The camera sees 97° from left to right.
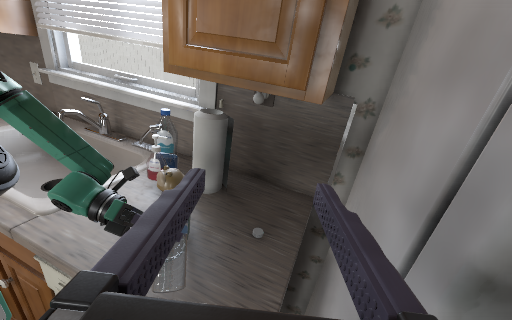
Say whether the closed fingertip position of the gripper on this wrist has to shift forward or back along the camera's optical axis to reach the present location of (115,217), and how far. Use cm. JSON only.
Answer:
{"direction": "forward", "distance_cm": 26.3}

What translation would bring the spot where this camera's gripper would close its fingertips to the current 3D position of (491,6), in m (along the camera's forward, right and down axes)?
(0.007, 0.178, -0.138)

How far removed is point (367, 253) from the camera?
0.315ft

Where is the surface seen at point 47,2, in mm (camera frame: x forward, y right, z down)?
(1065, -981, -741)

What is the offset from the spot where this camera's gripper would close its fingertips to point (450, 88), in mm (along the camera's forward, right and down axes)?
(35, 171, -83)

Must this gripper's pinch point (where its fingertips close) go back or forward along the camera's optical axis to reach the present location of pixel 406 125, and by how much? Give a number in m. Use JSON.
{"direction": "forward", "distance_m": 0.152}

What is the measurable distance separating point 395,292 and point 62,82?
168.1 centimetres

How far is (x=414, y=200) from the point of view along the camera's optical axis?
0.657ft

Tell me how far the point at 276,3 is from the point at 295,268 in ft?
3.474

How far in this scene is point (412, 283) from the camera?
155 mm

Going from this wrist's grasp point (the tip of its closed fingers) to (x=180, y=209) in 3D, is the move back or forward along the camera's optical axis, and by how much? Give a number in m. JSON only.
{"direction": "back", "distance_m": 0.052}

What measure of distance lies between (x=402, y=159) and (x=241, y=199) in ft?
2.012

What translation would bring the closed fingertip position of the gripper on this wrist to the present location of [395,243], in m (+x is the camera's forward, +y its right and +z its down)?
(0.045, 0.127, 0.059)

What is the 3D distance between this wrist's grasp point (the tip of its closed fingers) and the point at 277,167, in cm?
77.0

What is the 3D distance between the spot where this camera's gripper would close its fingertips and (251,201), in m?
0.673

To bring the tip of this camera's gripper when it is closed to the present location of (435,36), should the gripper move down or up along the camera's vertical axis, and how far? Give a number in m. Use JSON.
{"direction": "up", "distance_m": 0.195}

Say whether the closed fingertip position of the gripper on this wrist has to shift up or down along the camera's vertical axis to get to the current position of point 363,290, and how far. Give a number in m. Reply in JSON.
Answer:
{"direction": "down", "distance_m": 0.030}

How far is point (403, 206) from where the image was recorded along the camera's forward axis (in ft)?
0.732

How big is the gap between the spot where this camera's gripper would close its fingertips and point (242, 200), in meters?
0.672

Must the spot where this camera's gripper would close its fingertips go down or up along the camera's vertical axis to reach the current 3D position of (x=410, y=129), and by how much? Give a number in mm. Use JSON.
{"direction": "up", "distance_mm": 59}
